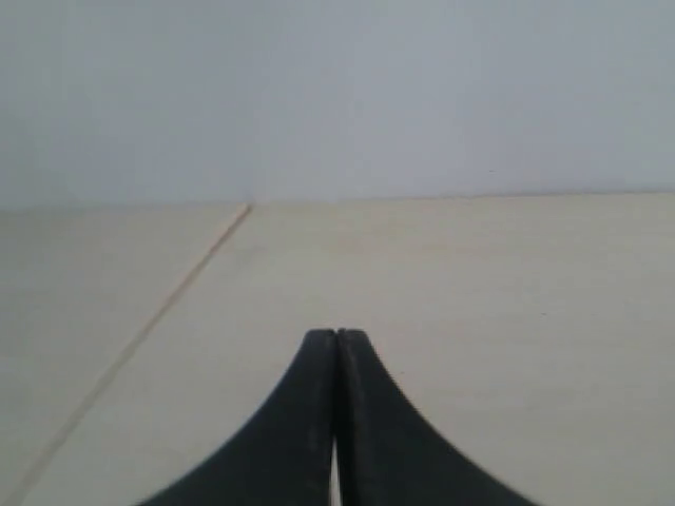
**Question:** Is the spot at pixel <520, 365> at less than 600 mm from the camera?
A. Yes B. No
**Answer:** A

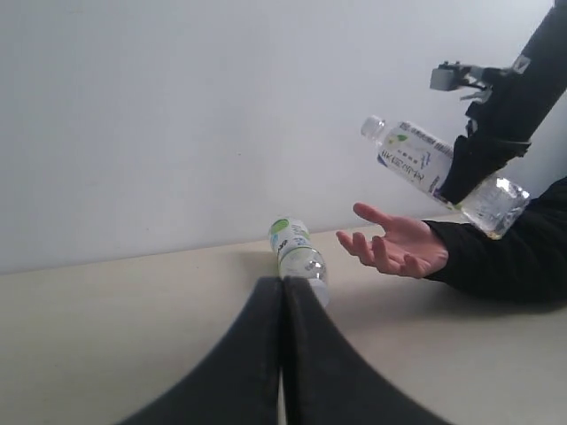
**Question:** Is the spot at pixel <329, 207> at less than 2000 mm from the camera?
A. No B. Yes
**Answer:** B

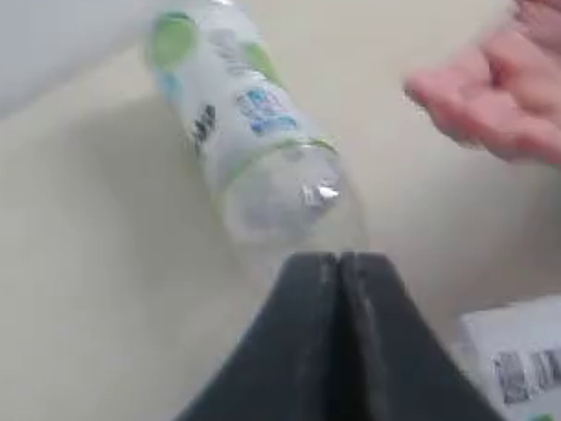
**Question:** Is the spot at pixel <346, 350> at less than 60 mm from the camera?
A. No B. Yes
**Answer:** A

